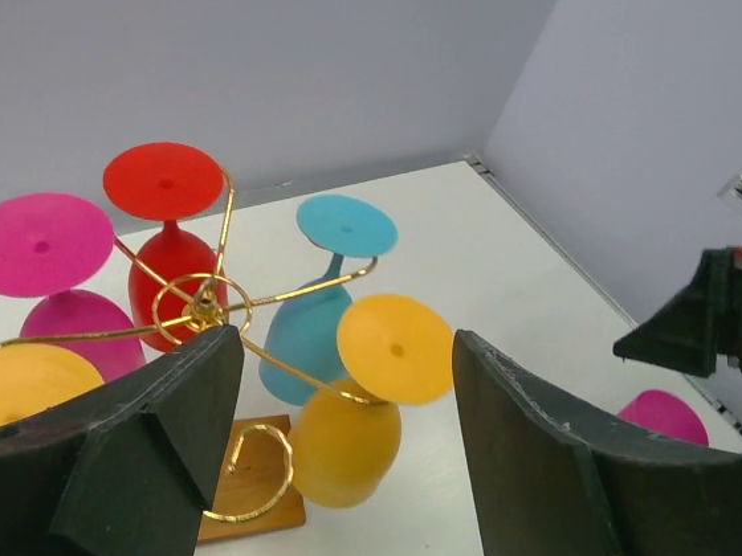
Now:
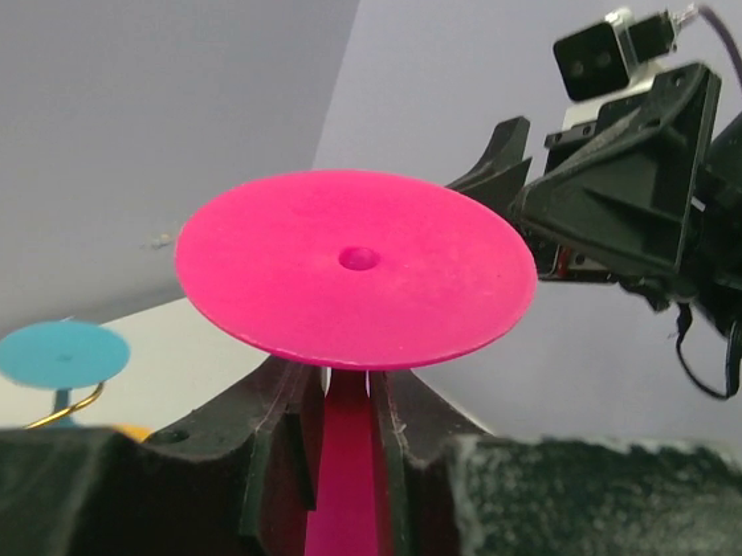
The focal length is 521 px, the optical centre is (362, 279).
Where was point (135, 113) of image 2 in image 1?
out of view
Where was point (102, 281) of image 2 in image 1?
[321, 152]
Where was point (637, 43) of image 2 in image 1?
moved
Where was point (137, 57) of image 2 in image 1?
out of view
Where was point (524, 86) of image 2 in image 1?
out of view
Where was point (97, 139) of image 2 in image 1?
[339, 13]
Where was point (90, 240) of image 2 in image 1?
[318, 112]
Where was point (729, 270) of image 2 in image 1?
out of view
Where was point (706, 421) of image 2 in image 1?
out of view
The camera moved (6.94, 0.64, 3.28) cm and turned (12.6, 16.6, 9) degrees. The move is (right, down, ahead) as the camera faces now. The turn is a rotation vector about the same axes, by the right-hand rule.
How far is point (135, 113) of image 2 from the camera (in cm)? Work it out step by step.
Same point in image 1: out of view, so can't triangulate
Depth ~ 70.5 cm
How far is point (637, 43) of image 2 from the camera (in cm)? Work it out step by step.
Same point in image 1: it moved, so can't triangulate
Depth ~ 28.6 cm
